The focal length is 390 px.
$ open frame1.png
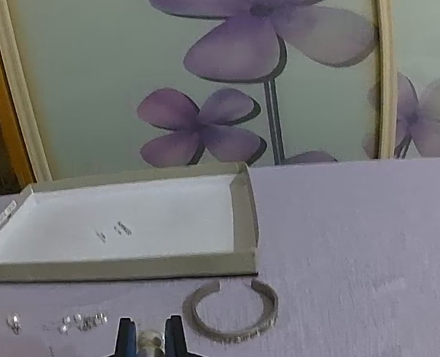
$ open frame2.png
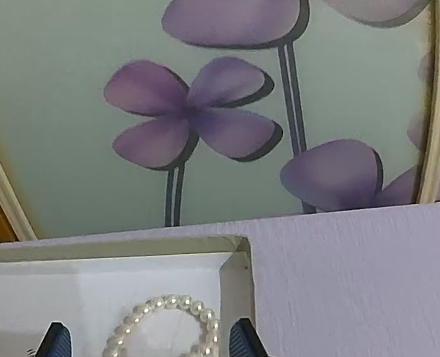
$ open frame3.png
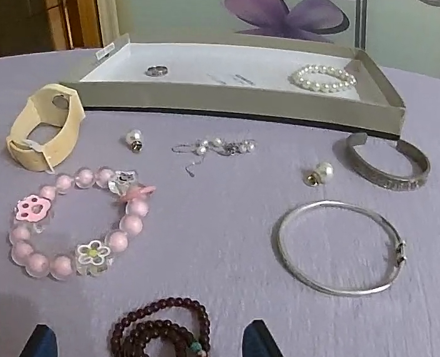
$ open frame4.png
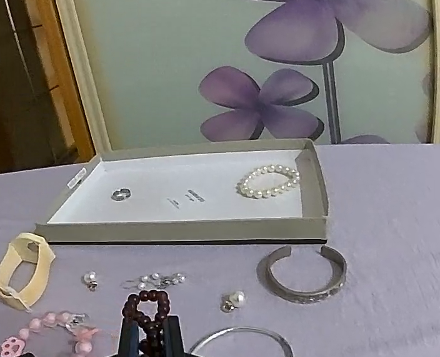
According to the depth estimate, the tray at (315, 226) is 32.7 cm from the camera.
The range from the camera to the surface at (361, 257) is 31.4 cm.
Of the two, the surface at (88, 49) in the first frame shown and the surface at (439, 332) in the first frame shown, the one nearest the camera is the surface at (439, 332) in the first frame shown.
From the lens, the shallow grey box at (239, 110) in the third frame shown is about 30.6 cm away.
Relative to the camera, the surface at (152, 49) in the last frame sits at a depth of 81.6 cm.
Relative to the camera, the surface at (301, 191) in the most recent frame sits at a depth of 42.4 cm.
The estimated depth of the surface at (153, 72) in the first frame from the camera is 79.2 cm.
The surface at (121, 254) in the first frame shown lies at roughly 36.3 cm from the camera.
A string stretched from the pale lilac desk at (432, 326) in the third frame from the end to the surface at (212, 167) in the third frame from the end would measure 49.8 cm.
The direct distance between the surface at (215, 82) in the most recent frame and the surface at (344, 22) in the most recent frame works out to 31.9 cm.
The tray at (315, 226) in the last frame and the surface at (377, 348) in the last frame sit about 12.4 cm from each other.
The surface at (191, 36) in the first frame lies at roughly 76.4 cm from the camera.
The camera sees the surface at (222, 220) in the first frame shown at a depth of 40.6 cm.
